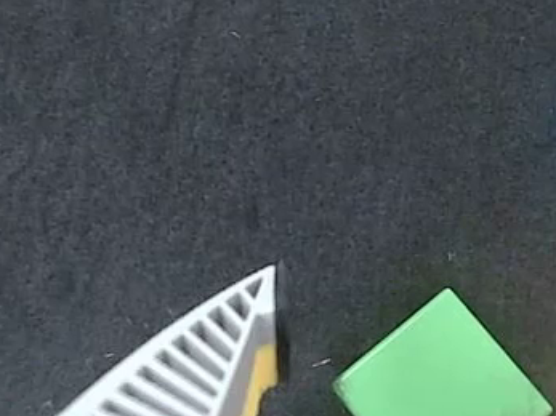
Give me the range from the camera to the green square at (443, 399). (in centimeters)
16

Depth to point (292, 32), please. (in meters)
0.20

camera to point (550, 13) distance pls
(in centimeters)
20

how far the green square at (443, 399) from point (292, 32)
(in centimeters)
11

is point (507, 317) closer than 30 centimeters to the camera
Yes

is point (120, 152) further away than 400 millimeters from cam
No

